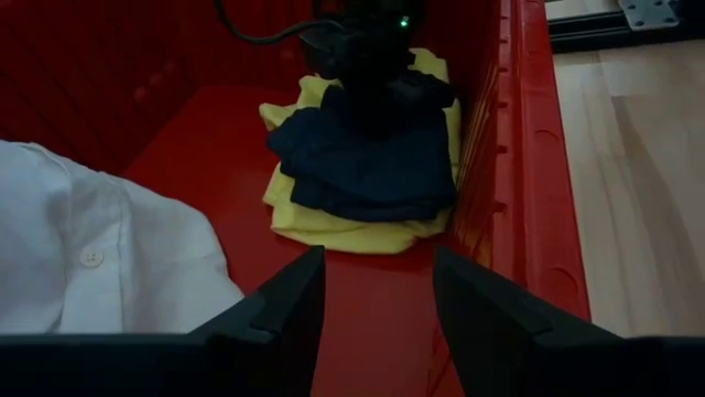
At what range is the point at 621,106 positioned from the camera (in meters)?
0.399

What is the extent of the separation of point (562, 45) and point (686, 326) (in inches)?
15.22

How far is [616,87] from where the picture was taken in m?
0.421

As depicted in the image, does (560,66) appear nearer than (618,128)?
No

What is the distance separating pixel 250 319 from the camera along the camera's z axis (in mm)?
62

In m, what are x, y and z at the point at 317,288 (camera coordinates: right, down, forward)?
(-0.009, 0.021, 0.086)

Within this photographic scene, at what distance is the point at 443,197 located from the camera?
0.804 ft

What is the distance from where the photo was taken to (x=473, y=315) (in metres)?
0.079

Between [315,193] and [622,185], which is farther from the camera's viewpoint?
[622,185]

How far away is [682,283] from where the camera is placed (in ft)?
0.869

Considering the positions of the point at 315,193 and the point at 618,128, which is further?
the point at 618,128

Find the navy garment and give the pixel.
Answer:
[369,165]

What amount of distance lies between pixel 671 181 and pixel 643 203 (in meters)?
0.038

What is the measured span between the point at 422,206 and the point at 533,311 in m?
0.183

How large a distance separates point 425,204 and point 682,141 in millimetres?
297

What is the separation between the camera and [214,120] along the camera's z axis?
0.384 meters

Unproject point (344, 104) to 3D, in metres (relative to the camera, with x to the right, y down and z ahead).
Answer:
(-0.009, -0.075, 0.274)

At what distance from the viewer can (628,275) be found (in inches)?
11.00
